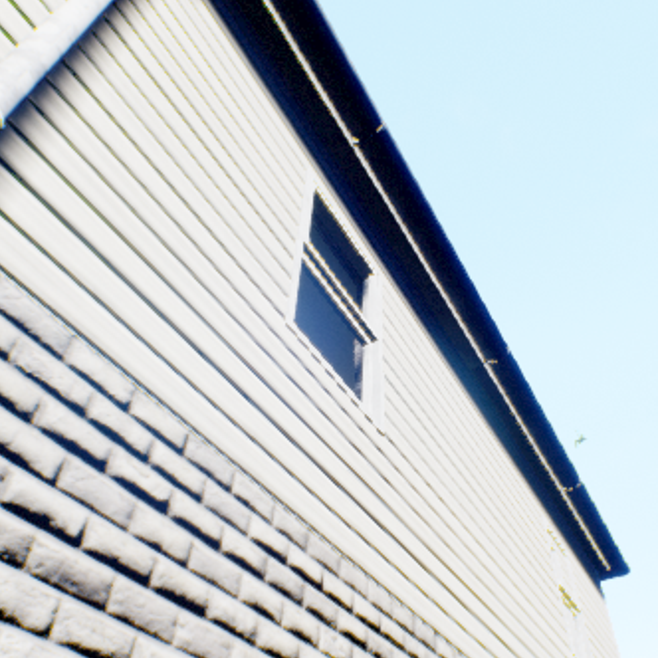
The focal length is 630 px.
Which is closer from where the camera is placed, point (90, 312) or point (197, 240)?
point (90, 312)

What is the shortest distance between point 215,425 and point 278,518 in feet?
1.53

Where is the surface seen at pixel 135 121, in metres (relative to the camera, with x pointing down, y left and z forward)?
(-0.84, 0.78, 2.74)

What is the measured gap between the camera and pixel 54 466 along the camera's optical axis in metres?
1.72

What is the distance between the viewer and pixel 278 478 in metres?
2.62

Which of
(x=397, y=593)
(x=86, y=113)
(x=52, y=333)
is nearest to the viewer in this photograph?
(x=52, y=333)

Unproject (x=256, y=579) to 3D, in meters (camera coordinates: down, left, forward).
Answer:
(0.90, 0.25, 2.24)

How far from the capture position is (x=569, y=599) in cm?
687

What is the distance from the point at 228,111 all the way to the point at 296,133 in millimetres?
936

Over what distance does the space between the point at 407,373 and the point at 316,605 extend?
94.1 inches

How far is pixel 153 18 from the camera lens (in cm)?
325

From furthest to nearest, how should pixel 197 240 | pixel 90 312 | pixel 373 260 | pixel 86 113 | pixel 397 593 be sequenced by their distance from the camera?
1. pixel 373 260
2. pixel 397 593
3. pixel 197 240
4. pixel 86 113
5. pixel 90 312

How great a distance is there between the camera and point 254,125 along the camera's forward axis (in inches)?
152

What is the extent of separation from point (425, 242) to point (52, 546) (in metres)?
4.40

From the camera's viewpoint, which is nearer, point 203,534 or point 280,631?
point 203,534

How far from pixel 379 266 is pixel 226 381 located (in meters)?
2.70

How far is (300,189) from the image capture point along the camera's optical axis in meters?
4.13

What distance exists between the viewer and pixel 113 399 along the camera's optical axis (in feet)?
6.56

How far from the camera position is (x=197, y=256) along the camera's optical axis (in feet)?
9.00

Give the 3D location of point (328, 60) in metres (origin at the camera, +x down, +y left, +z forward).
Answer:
(-1.86, -0.02, 4.59)

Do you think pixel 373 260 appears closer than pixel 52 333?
No

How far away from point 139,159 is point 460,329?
13.6ft

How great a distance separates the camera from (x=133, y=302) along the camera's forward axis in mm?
2267
